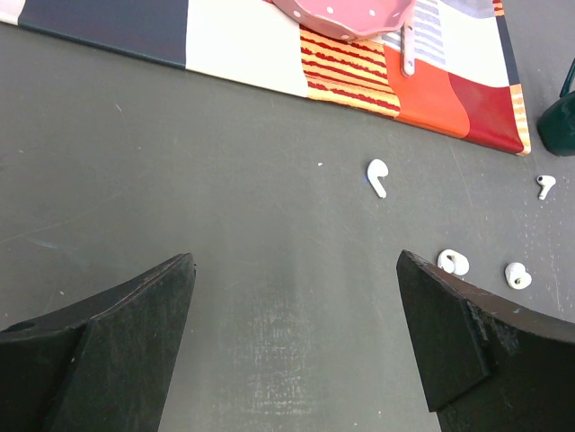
How far forward, along the gripper's axis, is the pink dotted plate at (x=346, y=20) from the tips of the jaws (cm)?
Answer: 25.6 cm
Tell me the along-axis distance from the gripper's tips to the green mug at (x=555, y=125). Give it in cm.
Answer: 28.0 cm
Please report the distance between the fingertips and the patchwork placemat at (x=464, y=94). Give it in cm.
Answer: 33.1 cm
Tell me if the tool tip is pointed at the pink dotted plate at (x=346, y=20) with no more than 2 cm of miss. True or false?
Answer: false
Sideways distance, fingertips to the green mug at (x=555, y=125) (cm)?
Answer: right: 31.8 cm
